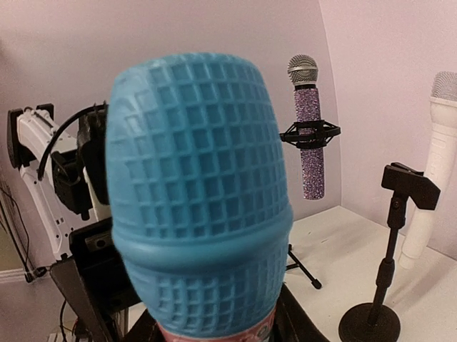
> If the robot must leave behind whichever item appears nearer the bottom of the photo, which of the white plastic microphone seen at (x=413, y=246) or the purple-glitter microphone seen at (x=302, y=70) does it take?
the purple-glitter microphone
> Which direction in the camera image, right or left, would you advise sending the gripper so it ends up nearer the purple-glitter microphone seen at (x=302, y=70)?
right
> If a robot used the purple-glitter microphone seen at (x=302, y=70)'s position as its estimate of where the light blue microphone seen at (x=202, y=210) is, which way would that estimate be off in the image, left or right?
right
> If the photo were rotated a quarter turn clockwise, would the white plastic microphone seen at (x=413, y=246) end up nearer the top or bottom?
bottom
> Suppose someone exchanges the positions of the white plastic microphone seen at (x=413, y=246) and the light blue microphone seen at (x=202, y=210); where would the light blue microphone seen at (x=202, y=210) sit relative to the white plastic microphone seen at (x=413, y=246) in the photo, right or left?
right
